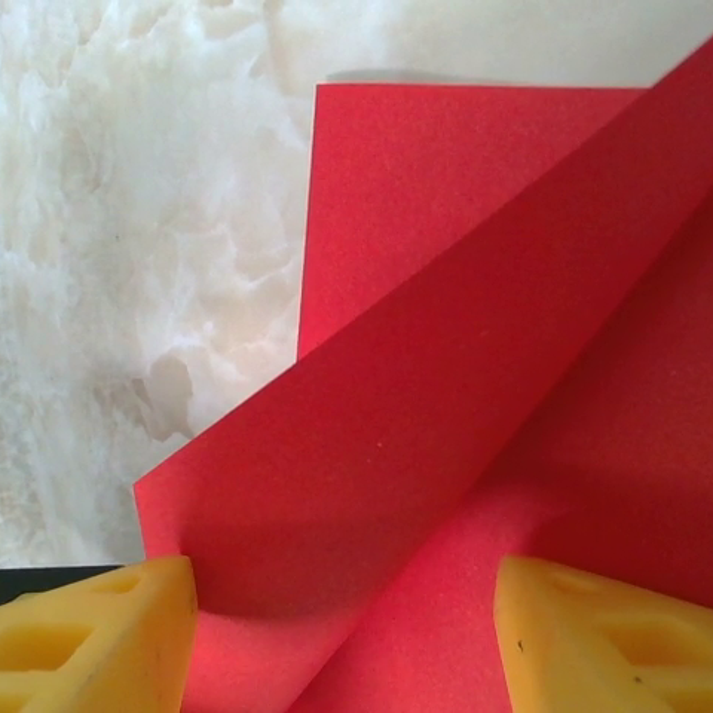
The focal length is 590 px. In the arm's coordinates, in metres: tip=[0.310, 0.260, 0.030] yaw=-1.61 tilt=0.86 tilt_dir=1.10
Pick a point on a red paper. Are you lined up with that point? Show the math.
Red paper: pixel (299, 505)
Going straight down, the gripper lands at: (347, 583)
Error right in the picture ≈ -0.006 m
Error up in the picture ≈ 0.013 m
Picture right, in the arm's axes = (cos(yaw), sin(yaw)) = (cos(-1.61), sin(-1.61)) = (-0.039, -0.999)
Picture up, in the arm's axes = (-sin(yaw), cos(yaw)) = (0.999, -0.039)
Move = error right × picture right + error up × picture up = -0.006 × (-0.039, -0.999) + 0.013 × (0.999, -0.039) = (0.013, 0.005) m
Goal = tip + move = (0.310, 0.260) + (0.013, 0.005) = (0.323, 0.265) m
Distance to move = √(0.013² + 0.005²) = 0.014 m
Lined up (within 0.02 m)? 0.014 < 0.02, so yes
